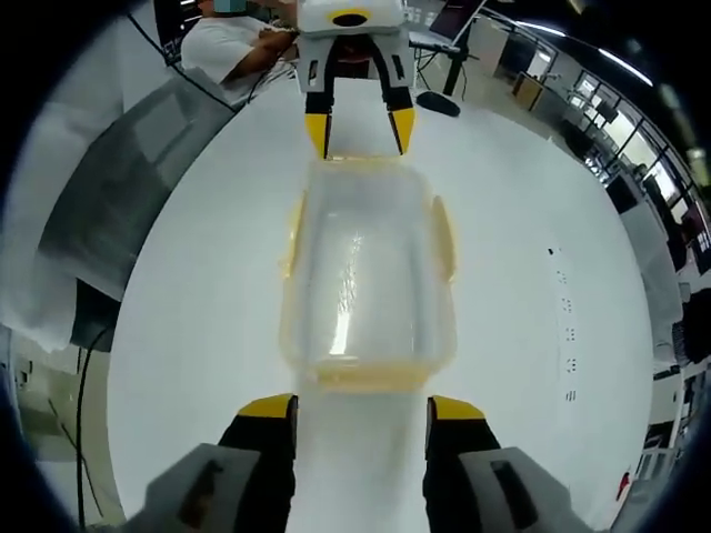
At what distance from the camera does the surface at (440, 325) appear?
Answer:
Maybe 21.2 centimeters.
So is the surface at (496, 363) further from the camera than 10 centimeters, would you say?
Answer:
Yes.
Out of the surface at (210, 330) and the surface at (421, 191), which one is the farther away?
Answer:
The surface at (421, 191) is more distant.
How far back from the lens is the surface at (341, 136)?
Answer:
The camera is 31.8 centimeters from the surface at (341, 136).
Is the surface at (184, 401) less than 30 centimeters out from the lens?
Answer:
Yes.
What's the 3D distance the surface at (341, 136) to the surface at (496, 363)?
Answer:
37.7 centimeters or so.
the camera and the surface at (419, 455) less than 10 centimeters apart?
Answer:
No.
